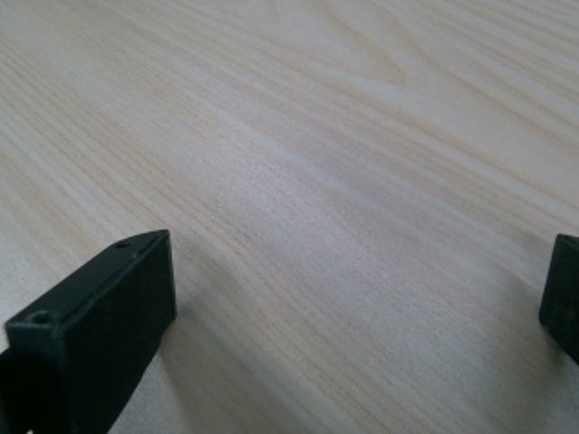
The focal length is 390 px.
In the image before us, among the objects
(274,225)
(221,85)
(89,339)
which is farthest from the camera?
(221,85)

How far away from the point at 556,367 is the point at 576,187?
0.054 m

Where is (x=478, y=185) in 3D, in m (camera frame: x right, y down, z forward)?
(0.056, -0.009, 0.112)

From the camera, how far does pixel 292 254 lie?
10.6 cm

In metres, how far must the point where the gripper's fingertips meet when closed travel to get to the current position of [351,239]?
0.005

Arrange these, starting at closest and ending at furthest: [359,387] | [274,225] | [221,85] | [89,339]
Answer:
[89,339], [359,387], [274,225], [221,85]

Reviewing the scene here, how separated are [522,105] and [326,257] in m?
0.085

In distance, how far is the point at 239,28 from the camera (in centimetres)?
15.0

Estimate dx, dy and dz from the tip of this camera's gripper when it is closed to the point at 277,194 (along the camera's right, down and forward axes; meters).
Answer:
(-0.020, -0.013, 0.003)

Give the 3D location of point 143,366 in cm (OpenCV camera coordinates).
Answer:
(-2.6, 2.7, 7.3)

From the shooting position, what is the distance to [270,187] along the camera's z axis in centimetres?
11.6

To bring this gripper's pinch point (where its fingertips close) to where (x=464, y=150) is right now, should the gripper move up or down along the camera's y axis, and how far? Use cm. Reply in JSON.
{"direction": "up", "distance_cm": 2.7}

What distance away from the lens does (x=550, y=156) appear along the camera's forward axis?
11.5 centimetres

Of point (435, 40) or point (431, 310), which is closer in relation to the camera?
point (431, 310)

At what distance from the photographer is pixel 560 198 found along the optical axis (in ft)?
0.354

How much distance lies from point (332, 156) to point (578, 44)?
4.13 inches

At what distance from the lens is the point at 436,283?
0.099 meters

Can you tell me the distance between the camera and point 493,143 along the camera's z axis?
0.118m

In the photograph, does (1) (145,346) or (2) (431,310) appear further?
(2) (431,310)

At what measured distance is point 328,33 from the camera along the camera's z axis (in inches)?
5.74

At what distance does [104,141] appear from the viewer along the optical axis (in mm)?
128

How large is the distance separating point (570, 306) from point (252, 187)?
0.273 ft

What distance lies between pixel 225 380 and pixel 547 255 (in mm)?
89

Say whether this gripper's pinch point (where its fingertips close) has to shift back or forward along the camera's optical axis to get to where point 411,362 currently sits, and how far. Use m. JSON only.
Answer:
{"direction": "back", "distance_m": 0.021}

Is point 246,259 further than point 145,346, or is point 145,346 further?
point 246,259

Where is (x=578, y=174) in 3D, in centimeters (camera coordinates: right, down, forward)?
(8.6, -1.3, 11.1)

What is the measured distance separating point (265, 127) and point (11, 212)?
77 millimetres
